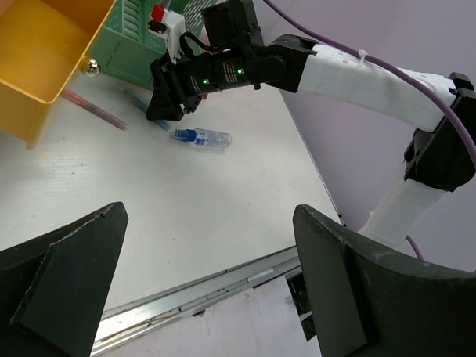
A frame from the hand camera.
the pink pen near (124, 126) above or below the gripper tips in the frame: Above
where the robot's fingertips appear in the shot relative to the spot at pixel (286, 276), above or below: Above
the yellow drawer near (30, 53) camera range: 0.35 meters
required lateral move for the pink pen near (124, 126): Left
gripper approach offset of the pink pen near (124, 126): 0.30 meters
